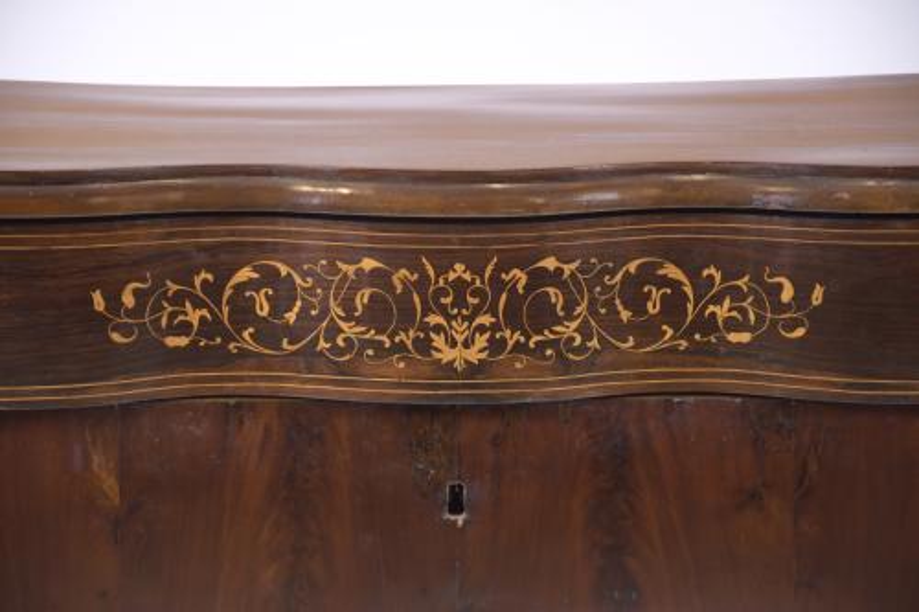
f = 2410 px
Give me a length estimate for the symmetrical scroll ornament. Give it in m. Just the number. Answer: 0.51
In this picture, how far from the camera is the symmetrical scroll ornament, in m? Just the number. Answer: 1.71
